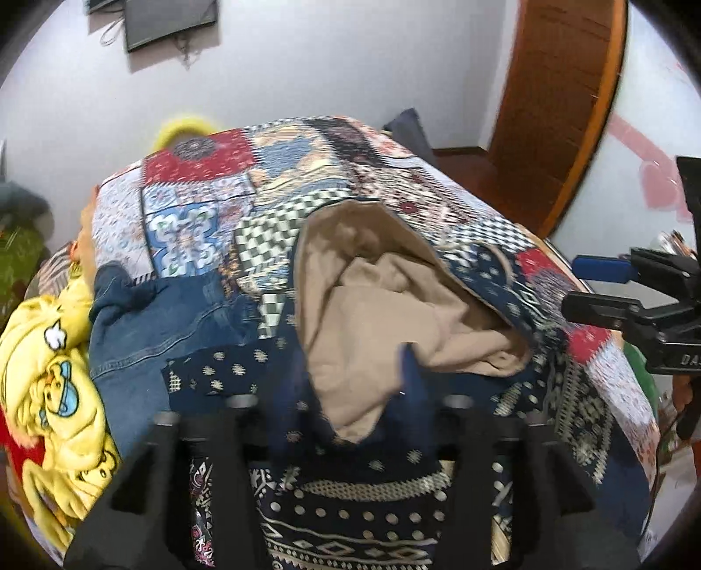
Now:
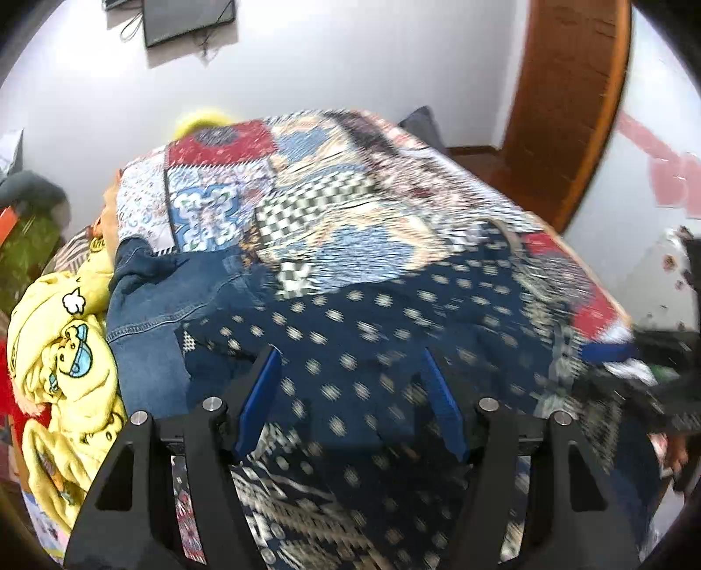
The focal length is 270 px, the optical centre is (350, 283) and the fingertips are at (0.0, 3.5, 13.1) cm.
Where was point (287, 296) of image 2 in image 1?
[269, 332]
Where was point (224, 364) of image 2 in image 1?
[208, 403]
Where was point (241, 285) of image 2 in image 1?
[222, 318]
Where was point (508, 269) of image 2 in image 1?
[502, 298]
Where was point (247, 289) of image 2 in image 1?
[228, 323]
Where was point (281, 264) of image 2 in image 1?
[262, 295]
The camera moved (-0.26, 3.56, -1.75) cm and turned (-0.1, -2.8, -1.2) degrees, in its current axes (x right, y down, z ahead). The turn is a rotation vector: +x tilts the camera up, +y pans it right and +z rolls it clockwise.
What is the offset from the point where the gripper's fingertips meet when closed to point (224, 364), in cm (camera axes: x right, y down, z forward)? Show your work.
Same point in image 1: (208, 403)
Lens distortion: too large to triangulate
Depth ≈ 23.4 cm
Right of the camera ≈ -12.4 cm
Down from the camera ≈ 7.9 cm
Offset = (right, down, depth) - fingertips = (-12.4, 7.9, 23.4) - (0.0, 3.5, 13.1) = (-12.4, 4.4, 10.3) cm
Between the fingers? no
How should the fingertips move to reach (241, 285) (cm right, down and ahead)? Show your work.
Same point in image 1: (222, 318)
Lens distortion: too large to triangulate
Depth ≈ 33.0 cm
Right of the camera ≈ -14.3 cm
Down from the camera ≈ 0.3 cm
Offset = (right, down, depth) - fingertips = (-14.3, 0.3, 33.0) - (0.0, 3.5, 13.1) = (-14.3, -3.2, 19.9) cm
Between the fingers? no
